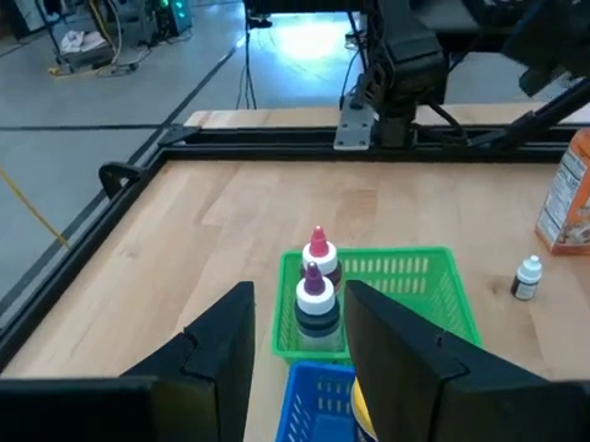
Operator: Suppose a robot drags the green basket at x=413, y=274 a little to the right. Relative to the image, is that toward the centre or away from the centre?
Robot: away from the centre
Operator: To approach the green basket at x=413, y=274, should a gripper at the image's centre head right or left in the picture?
Robot: right
